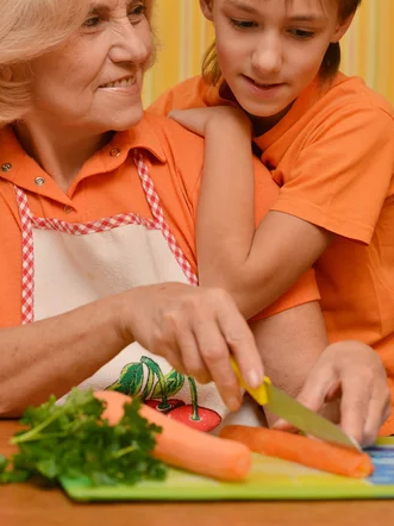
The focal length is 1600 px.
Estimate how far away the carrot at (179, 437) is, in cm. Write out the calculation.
Edges: (95, 395), (250, 460)
True span ≈ 11.9 cm
Apparent span = √((250 - 95)² + (460 - 395)²) = 168 px
Depth = focal length · true span / apparent span = 1600 · 11.9 / 168 = 113.3 cm
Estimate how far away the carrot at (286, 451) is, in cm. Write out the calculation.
Edges: (222, 430), (373, 469)
True span ≈ 11.4 cm
Apparent span = √((373 - 222)² + (469 - 430)²) = 156 px
Depth = focal length · true span / apparent span = 1600 · 11.4 / 156 = 116.9 cm
